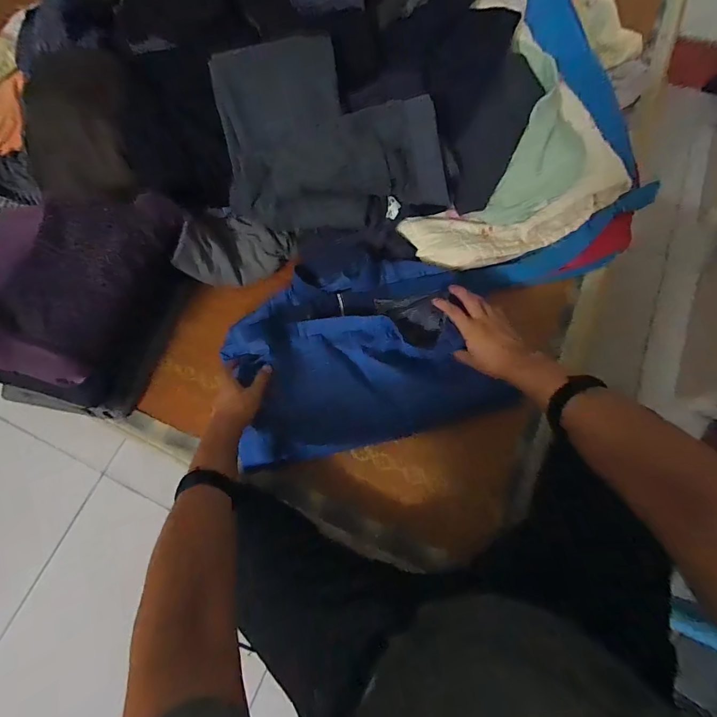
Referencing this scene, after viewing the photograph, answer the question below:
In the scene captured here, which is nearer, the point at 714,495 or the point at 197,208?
the point at 714,495

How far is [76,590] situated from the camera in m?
0.972

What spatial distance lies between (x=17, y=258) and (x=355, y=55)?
0.680 metres

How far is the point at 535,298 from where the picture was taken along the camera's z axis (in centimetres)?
72.9

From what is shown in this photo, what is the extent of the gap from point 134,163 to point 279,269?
1.176ft

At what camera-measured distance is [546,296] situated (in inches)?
28.57

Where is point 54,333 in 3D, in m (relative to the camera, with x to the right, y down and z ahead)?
(-0.480, -0.039, 0.608)

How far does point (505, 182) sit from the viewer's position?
2.570ft

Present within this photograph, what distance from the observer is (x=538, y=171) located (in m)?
0.761

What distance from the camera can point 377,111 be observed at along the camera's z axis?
25.62 inches

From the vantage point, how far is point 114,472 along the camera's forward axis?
3.415ft

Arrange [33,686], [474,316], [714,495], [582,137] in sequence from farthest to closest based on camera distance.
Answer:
1. [33,686]
2. [582,137]
3. [474,316]
4. [714,495]

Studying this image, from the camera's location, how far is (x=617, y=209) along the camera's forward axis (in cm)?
80.0

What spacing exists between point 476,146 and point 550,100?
150 mm

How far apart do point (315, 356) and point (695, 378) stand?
3.982ft

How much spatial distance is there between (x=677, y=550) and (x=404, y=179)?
25.83 inches

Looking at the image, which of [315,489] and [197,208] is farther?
[197,208]

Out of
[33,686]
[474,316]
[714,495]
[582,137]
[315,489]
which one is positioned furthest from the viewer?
[33,686]

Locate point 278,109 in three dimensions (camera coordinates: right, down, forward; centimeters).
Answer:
(-13.9, -43.2, 66.6)

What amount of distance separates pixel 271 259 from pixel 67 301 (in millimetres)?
363

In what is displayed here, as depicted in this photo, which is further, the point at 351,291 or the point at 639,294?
the point at 639,294

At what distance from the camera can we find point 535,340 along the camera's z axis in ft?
2.416

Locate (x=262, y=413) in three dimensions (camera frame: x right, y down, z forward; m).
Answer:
(-0.168, 0.096, 0.674)
